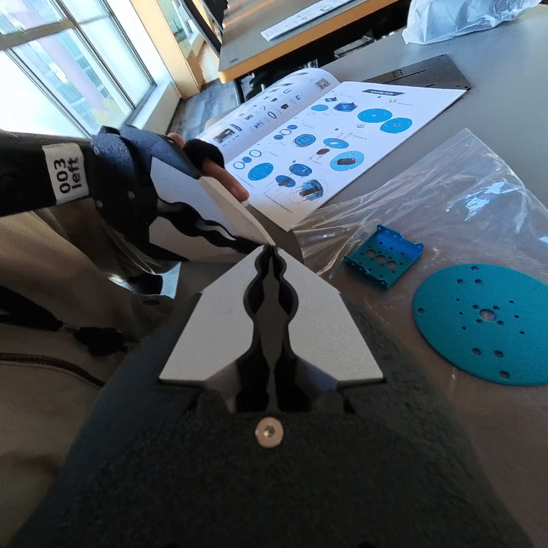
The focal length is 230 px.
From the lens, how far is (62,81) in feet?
7.108

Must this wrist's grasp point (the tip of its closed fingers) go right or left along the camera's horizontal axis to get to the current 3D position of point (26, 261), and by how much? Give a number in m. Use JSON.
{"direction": "left", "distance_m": 0.215}

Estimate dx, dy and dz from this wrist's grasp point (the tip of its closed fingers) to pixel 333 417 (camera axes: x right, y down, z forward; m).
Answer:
(0.014, 0.048, -0.100)

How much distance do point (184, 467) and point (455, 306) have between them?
0.177 metres

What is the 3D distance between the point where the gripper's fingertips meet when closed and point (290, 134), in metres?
0.295

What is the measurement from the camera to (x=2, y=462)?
13.6 cm

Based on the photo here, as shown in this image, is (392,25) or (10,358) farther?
(392,25)

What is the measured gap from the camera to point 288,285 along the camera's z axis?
3.96 inches

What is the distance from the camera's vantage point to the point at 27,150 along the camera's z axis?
0.137 meters

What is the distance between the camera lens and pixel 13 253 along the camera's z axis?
196 mm

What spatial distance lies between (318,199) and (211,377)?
0.237m

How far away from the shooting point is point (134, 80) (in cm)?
332.6

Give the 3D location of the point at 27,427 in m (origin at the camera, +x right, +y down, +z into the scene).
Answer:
(-0.164, 0.102, 0.152)

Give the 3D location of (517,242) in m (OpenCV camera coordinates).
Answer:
(0.174, -0.023, 0.164)

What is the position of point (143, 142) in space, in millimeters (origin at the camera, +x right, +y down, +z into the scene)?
(-88, -89, 155)

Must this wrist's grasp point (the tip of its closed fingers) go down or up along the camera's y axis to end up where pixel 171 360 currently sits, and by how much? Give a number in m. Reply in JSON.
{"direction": "down", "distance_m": 0.041}

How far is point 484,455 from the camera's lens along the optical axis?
11.4 cm

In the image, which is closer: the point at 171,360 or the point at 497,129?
the point at 171,360

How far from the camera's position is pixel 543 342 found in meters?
0.129

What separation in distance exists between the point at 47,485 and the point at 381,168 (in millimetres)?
385

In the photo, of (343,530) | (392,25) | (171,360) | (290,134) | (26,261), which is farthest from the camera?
(392,25)

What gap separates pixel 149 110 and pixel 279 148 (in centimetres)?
368.7

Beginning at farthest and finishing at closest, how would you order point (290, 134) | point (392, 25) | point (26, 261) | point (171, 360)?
point (392, 25) → point (290, 134) → point (26, 261) → point (171, 360)

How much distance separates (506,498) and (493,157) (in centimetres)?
22.3

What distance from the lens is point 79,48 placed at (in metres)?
2.471

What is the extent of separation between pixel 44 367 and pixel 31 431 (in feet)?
0.143

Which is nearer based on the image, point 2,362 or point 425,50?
point 2,362
